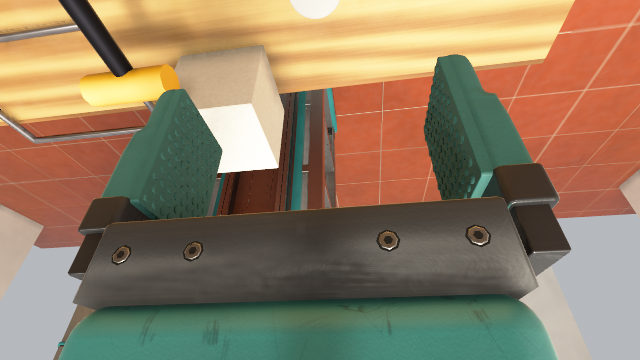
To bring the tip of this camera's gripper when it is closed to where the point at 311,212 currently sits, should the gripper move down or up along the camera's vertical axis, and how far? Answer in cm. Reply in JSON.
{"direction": "down", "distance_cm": 3.7}

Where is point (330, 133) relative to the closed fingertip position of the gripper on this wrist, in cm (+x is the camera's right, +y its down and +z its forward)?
(4.9, -17.6, 121.2)

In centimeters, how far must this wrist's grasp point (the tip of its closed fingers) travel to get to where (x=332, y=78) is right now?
34.7

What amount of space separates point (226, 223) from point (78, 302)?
0.114ft

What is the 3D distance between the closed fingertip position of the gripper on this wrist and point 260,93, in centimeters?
27.0

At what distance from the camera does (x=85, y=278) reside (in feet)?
0.224

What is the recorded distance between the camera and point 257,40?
404 millimetres

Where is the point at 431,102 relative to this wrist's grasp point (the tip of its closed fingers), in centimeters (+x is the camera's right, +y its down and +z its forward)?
(4.7, -0.1, -0.8)

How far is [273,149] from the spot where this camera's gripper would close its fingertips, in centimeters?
29.5

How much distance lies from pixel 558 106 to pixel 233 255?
6.021ft

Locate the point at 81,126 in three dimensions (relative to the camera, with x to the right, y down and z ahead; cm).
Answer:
(-123.5, -27.7, 157.0)

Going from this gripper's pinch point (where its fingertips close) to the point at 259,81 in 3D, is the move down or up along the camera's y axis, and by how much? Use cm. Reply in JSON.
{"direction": "up", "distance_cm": 9.3}

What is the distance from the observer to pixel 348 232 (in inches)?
2.58

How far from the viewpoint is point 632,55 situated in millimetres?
1226

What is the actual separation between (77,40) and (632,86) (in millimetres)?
1970

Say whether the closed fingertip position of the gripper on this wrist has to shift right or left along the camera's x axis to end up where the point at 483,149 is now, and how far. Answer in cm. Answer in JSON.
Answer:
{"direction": "right", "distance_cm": 4.7}

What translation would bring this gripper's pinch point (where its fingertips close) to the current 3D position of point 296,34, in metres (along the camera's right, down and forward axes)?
(-0.028, -0.161, 0.269)

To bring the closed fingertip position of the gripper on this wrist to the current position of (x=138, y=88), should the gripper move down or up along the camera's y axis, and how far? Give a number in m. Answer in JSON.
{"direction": "up", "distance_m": 0.063}

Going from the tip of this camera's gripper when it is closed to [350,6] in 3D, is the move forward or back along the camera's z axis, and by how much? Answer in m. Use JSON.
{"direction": "forward", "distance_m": 0.240}

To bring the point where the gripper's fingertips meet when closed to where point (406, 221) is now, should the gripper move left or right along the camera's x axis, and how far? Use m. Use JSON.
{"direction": "right", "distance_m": 0.022}
